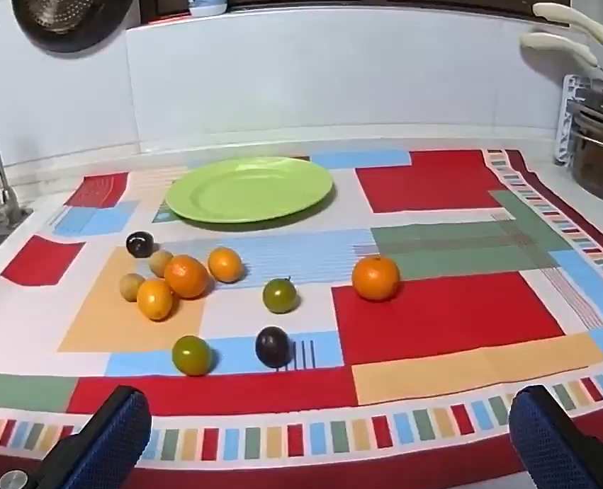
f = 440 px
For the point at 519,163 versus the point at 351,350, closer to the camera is the point at 351,350.
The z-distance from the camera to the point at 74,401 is 27.7 centimetres.
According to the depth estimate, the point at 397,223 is 49.7 centimetres from the camera.
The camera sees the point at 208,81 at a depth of 62.3 centimetres.
